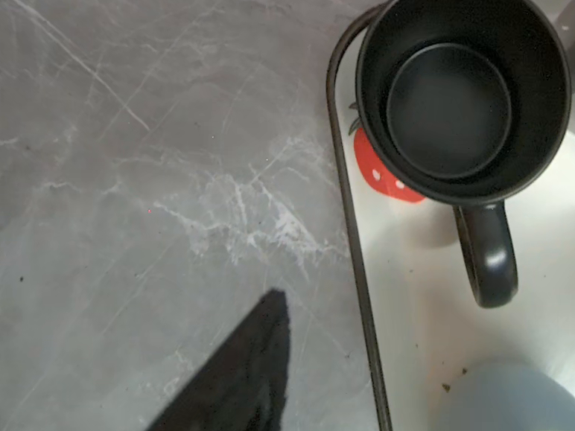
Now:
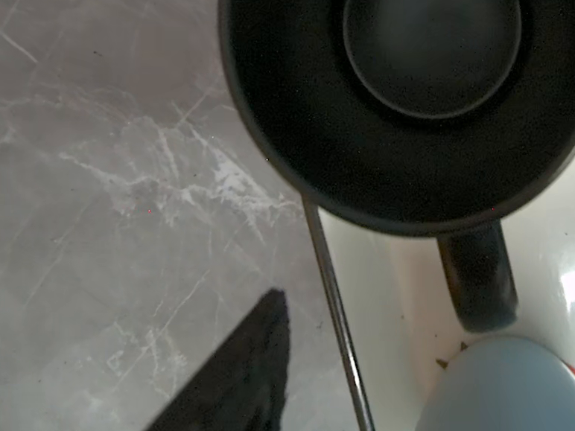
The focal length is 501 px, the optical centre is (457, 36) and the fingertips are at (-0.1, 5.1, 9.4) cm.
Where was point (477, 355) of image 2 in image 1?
[476, 377]
